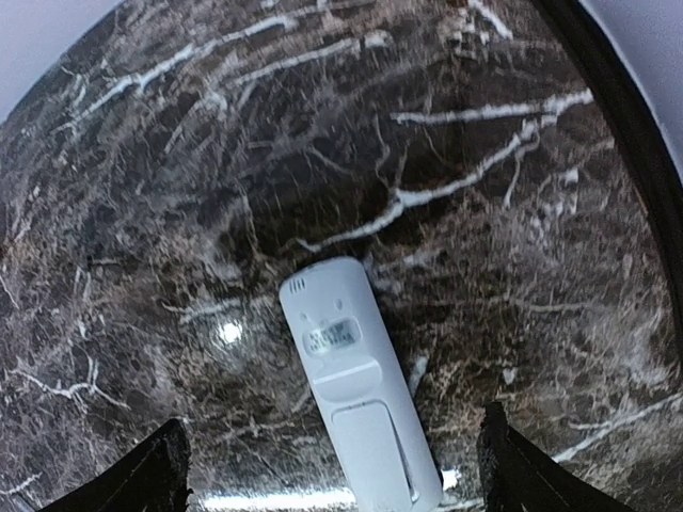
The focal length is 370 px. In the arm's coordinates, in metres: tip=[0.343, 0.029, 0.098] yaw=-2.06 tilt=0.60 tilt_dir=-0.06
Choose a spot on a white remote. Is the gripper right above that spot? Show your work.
White remote: pixel (347, 354)
Spot straight below the gripper: (373, 385)
Error right in the image ≈ -0.012 m
Error up in the image ≈ 0.014 m
Image right, in the arm's axes = (cos(yaw), sin(yaw)) = (cos(-2.06), sin(-2.06)) = (-0.470, -0.883)
Image up, in the arm's axes = (-sin(yaw), cos(yaw)) = (0.883, -0.470)
Move = error right * image right + error up * image up = -0.012 * (-0.470, -0.883) + 0.014 * (0.883, -0.470) = (0.018, 0.004) m
Goal = tip + move = (0.343, 0.029) + (0.018, 0.004) = (0.361, 0.033) m
Length of the move = sqrt(0.018^2 + 0.004^2) = 0.018 m
Lined up (within 0.02 m)? 0.018 < 0.02, so yes
